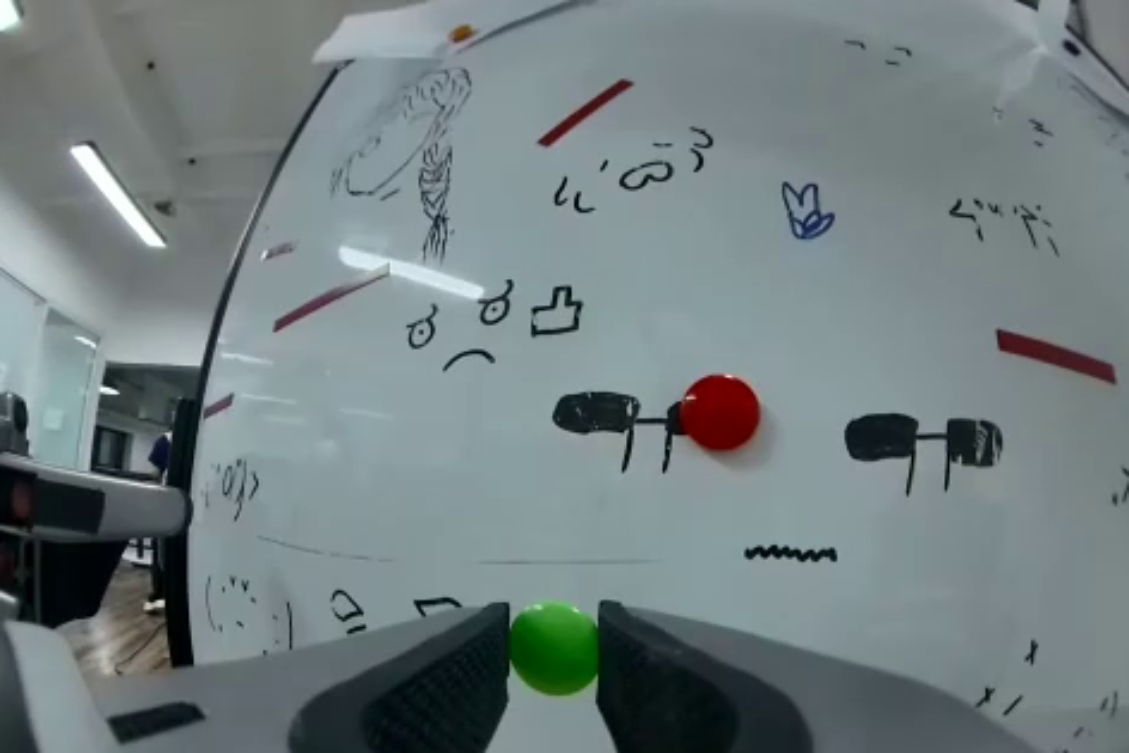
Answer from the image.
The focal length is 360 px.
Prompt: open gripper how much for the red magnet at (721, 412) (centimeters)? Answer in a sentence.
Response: The estimated width of the red magnet at (721, 412) is 3.0 centimetres.

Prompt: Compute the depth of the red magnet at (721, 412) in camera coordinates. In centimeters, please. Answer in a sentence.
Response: From the look of it, the red magnet at (721, 412) is 12.7 centimetres from the camera.

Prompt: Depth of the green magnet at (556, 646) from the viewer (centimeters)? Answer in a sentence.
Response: The green magnet at (556, 646) lies at roughly 10.1 centimetres from the camera.

